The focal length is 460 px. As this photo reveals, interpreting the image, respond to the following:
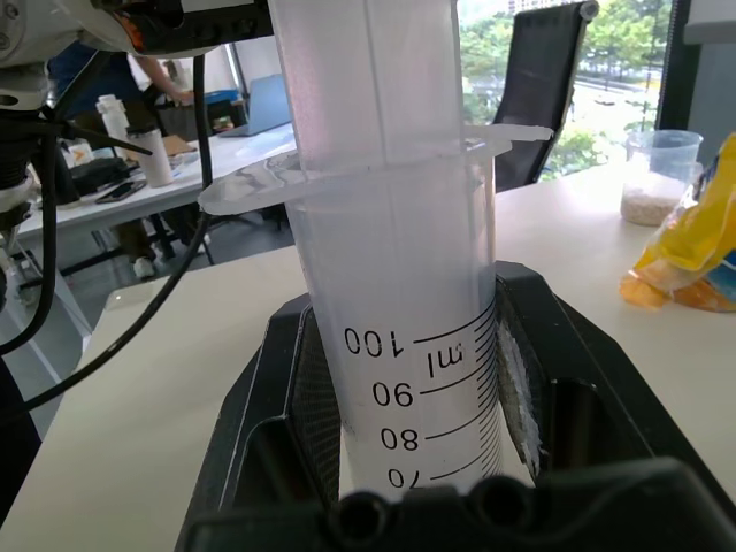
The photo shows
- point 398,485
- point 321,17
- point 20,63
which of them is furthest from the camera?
point 20,63

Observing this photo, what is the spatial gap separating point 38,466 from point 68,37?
0.261m

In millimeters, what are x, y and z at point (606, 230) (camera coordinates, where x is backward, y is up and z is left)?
(-484, 50, -263)

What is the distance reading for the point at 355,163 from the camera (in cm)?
6.6

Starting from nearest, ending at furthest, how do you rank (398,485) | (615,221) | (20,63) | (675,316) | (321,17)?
(321,17) → (398,485) → (20,63) → (675,316) → (615,221)

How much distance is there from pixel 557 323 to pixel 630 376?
0.012 m

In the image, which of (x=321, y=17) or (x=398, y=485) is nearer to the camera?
(x=321, y=17)

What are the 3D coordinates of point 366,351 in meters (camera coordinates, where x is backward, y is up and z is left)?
(-0.073, -0.012, -0.001)

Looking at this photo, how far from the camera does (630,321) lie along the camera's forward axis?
0.327m

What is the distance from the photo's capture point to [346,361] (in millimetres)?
76

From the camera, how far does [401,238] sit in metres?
0.066

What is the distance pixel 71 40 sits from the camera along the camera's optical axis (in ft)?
0.633

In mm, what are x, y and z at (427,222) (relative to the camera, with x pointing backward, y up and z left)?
(-66, 8, -10)

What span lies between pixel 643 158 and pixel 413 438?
1.643 feet

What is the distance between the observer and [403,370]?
7.3 cm

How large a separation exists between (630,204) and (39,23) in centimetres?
51.9

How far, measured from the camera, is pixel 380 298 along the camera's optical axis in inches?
2.74

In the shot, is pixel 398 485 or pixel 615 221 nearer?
pixel 398 485

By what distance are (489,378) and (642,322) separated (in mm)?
303

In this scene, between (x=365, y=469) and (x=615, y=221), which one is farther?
(x=615, y=221)

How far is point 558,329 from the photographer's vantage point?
2.60 inches

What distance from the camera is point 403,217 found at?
65mm
